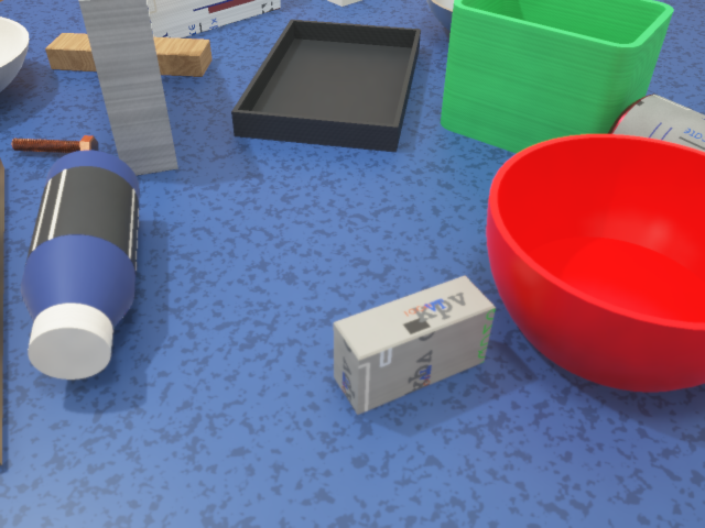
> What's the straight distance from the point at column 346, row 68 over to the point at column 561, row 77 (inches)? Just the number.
7.2
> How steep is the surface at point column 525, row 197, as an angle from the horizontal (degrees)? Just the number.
76
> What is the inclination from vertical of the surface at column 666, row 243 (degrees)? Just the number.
30
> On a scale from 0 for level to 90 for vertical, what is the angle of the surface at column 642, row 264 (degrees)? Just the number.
0
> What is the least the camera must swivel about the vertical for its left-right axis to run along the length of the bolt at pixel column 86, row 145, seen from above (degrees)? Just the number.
3
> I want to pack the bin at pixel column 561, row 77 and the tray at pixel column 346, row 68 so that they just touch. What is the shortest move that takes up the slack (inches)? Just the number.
1.0
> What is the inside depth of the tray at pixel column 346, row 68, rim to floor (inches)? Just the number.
0.6
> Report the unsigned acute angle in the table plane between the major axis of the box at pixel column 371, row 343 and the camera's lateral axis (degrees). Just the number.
27
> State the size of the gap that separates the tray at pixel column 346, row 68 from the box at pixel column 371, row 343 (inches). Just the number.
6.1
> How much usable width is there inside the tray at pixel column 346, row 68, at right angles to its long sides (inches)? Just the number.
3.9
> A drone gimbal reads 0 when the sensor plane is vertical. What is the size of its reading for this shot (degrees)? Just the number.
41
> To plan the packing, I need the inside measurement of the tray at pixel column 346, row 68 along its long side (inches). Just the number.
6.1
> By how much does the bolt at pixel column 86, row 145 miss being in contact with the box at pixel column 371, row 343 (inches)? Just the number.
8.9
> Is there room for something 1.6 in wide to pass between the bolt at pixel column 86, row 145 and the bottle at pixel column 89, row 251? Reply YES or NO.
YES
